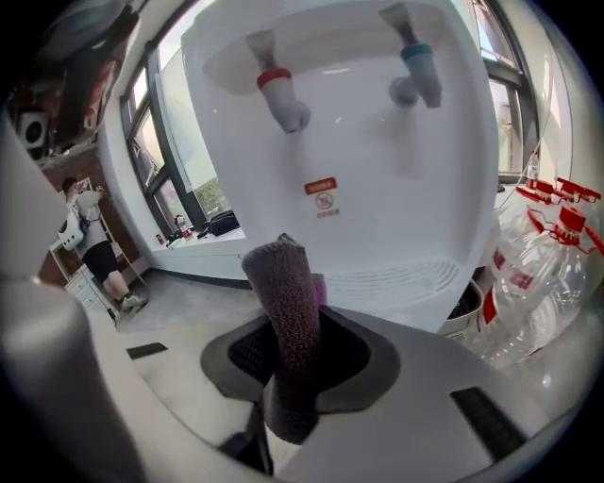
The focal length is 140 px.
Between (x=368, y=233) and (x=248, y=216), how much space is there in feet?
0.511

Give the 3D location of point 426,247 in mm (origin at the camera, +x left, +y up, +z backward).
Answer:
(-155, -11, -148)

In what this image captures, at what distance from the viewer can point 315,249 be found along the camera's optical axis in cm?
18.8

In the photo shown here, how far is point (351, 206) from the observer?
0.150 m

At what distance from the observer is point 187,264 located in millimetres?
1063

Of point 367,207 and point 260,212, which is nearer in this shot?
point 367,207

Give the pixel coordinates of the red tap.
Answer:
[280, 95]

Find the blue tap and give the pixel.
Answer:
(417,71)

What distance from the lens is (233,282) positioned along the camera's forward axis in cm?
93.4

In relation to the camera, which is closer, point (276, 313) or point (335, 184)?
point (276, 313)

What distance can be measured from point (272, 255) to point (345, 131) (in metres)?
0.132

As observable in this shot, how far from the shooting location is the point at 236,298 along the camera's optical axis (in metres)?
0.882

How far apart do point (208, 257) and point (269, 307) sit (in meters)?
1.015

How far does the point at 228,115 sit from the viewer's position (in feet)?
0.375

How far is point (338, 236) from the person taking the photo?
0.171 meters

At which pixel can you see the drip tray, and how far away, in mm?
(397, 278), 170 mm

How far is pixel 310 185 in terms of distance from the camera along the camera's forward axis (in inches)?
5.90

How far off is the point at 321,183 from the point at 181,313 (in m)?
1.363

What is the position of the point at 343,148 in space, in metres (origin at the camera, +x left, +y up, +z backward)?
(-0.039, 0.089, -0.125)

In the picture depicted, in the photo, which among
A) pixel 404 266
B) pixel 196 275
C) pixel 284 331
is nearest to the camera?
pixel 284 331
